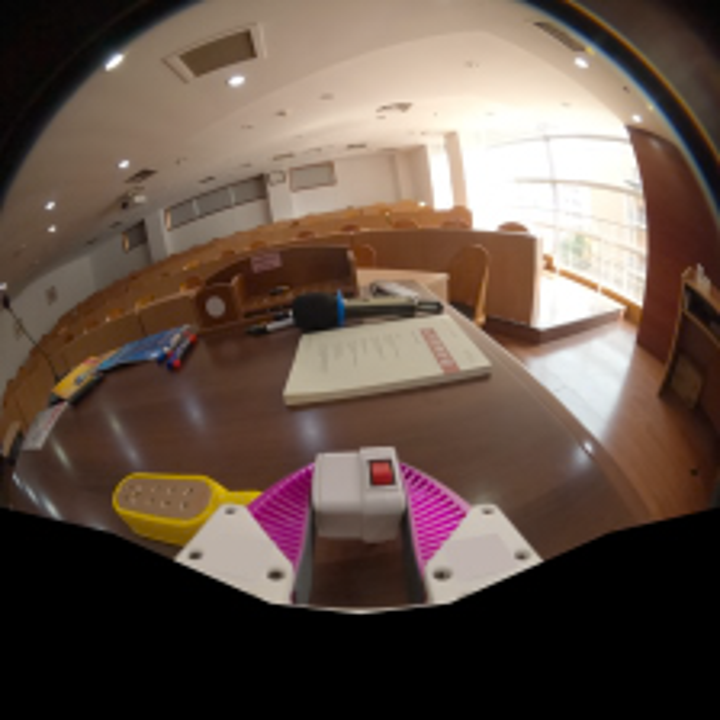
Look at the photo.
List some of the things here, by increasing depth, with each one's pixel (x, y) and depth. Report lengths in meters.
white paperback book: [396, 355]; 0.380 m
black microphone: [313, 310]; 0.484 m
wooden desk clock: [261, 284]; 0.671 m
wooden chair: [467, 274]; 1.848 m
wooden chair: [364, 255]; 2.502 m
wooden chair: [188, 284]; 3.158 m

